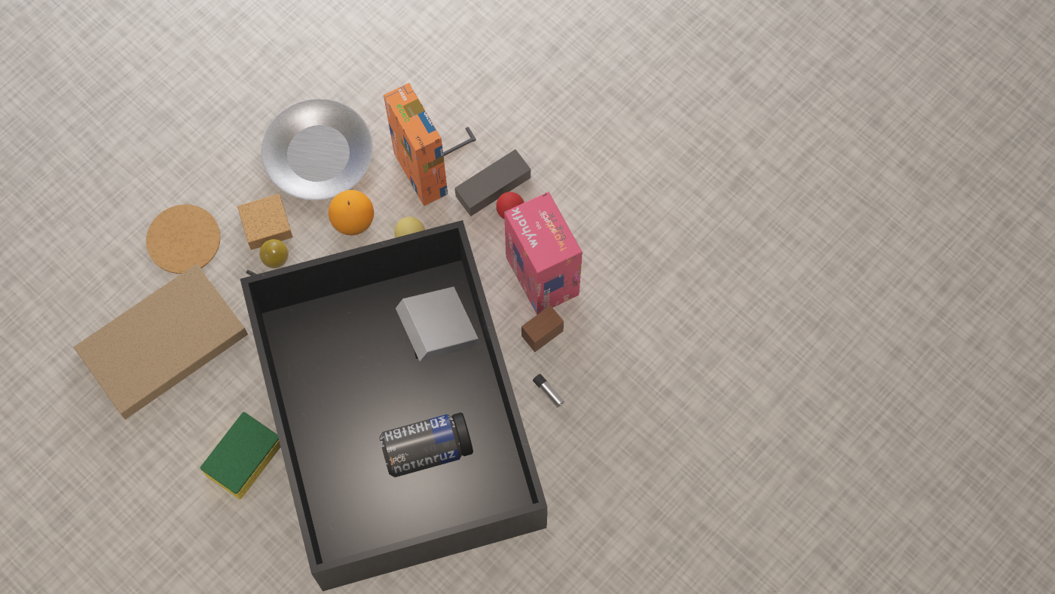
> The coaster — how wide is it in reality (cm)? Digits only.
10
